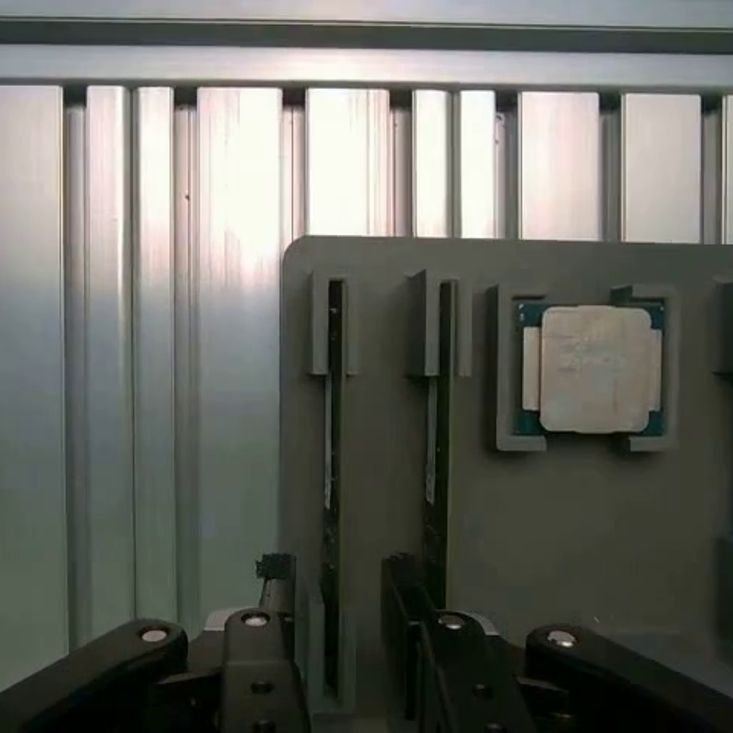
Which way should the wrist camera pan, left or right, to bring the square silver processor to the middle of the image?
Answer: right
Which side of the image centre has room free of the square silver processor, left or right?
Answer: left
